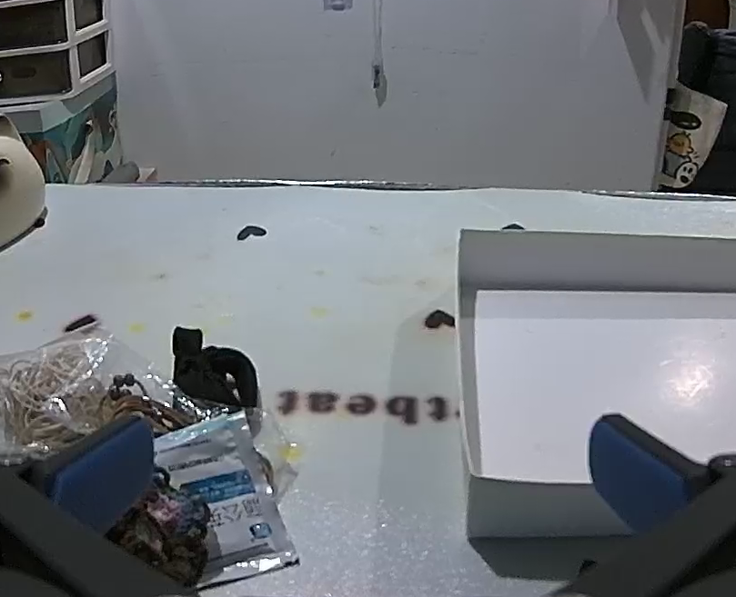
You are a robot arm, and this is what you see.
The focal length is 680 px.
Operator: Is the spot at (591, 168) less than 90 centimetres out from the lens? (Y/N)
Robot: N
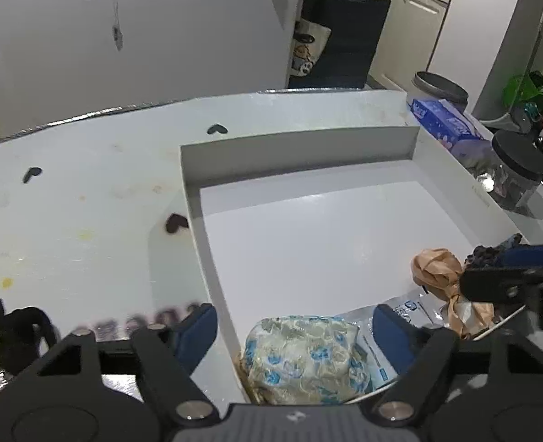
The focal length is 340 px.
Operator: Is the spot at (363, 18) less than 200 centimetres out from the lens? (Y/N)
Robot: Y
